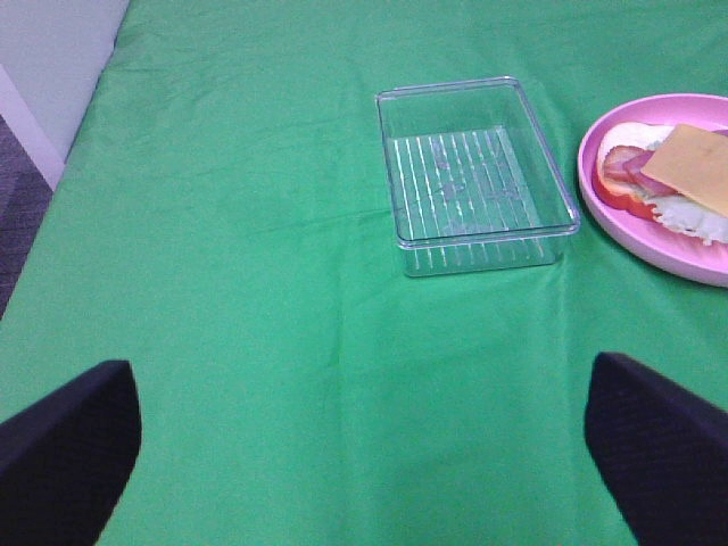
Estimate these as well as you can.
Input: What depth would a depth sensor at the camera report for the surface at column 664, row 445? Tell me briefly.
Output: I'd estimate 9.5 cm.
Input: Between the surface at column 27, row 96 and the surface at column 528, row 319, how far is it? Tell me briefly.
Output: About 47.7 cm apart.
Input: From where this photo was taken, how far away is the surface at column 327, row 127? Tell me briefly.
Output: Its depth is about 56.5 cm.
Input: Let me know the depth of the surface at column 528, row 319. Tell me briefly.
Output: Somewhere near 41.1 cm.
Input: Compute the depth of the surface at column 578, row 419 in camera coordinates. Tell me briefly.
Output: It's 36.3 cm away.
Input: Depth to the surface at column 488, row 362, please. Tell me briefly.
Output: The surface at column 488, row 362 sits about 39.2 cm away.
Input: Is the gap between the camera and the surface at column 278, row 33 smaller than 110 cm?
Output: Yes.
